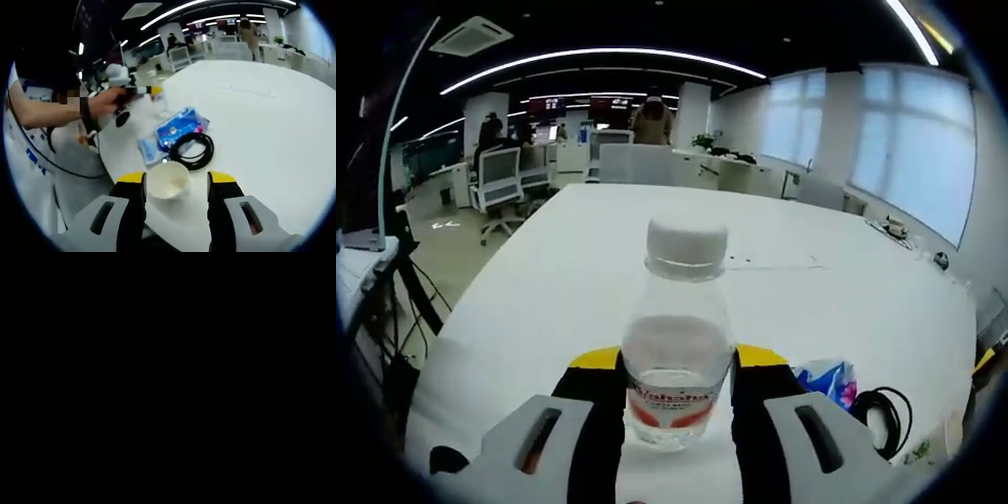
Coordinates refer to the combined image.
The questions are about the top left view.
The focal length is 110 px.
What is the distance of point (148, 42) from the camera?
3.57 metres

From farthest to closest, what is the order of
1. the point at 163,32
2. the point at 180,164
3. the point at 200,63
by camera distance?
the point at 163,32, the point at 200,63, the point at 180,164

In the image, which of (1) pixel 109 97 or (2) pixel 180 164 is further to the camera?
(1) pixel 109 97

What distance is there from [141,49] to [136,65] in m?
0.75

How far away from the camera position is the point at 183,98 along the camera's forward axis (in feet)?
1.64

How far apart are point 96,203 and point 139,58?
5056mm

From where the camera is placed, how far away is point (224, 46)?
1007 mm

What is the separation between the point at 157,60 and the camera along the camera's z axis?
13.478 feet

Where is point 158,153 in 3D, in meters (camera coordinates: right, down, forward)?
(-0.041, 0.084, 0.296)

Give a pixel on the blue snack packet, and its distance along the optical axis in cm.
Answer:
(176,129), 32.2 cm

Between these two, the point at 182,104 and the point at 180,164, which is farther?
the point at 182,104

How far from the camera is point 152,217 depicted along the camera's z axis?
170mm

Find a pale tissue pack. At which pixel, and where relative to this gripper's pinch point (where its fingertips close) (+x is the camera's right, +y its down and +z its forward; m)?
(147, 146), offset (-0.087, 0.014, 0.187)

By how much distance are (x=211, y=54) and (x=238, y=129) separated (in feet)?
9.09

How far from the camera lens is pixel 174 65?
7.464ft

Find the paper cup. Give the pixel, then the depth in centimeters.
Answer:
(167,181), 23.1 centimeters

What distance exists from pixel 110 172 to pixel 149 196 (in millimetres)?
175

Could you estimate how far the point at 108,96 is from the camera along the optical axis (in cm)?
27.0

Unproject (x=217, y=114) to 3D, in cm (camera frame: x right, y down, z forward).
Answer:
(14.8, -3.0, 34.9)

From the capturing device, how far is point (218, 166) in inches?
8.69

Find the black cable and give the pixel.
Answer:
(192,150)
